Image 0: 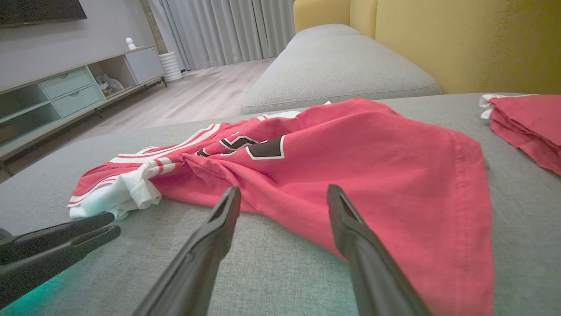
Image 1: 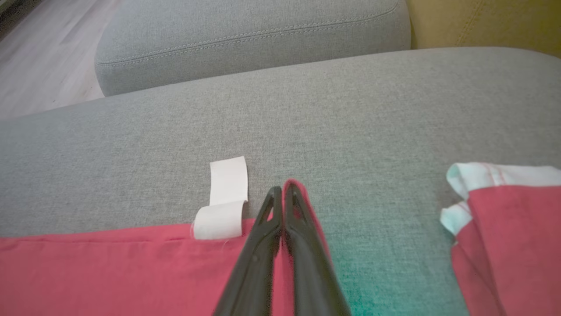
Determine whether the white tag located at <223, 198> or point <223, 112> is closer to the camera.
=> The white tag located at <223, 198>.
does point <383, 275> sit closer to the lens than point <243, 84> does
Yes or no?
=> Yes.
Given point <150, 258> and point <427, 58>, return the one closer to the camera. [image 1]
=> Point <150, 258>.
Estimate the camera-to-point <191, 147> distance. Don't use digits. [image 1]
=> Seventeen centimetres.
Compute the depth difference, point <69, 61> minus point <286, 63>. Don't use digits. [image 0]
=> One hundred ten centimetres.
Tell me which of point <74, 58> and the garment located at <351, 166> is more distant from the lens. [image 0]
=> Point <74, 58>.
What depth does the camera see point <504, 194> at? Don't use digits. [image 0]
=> Seventeen centimetres.
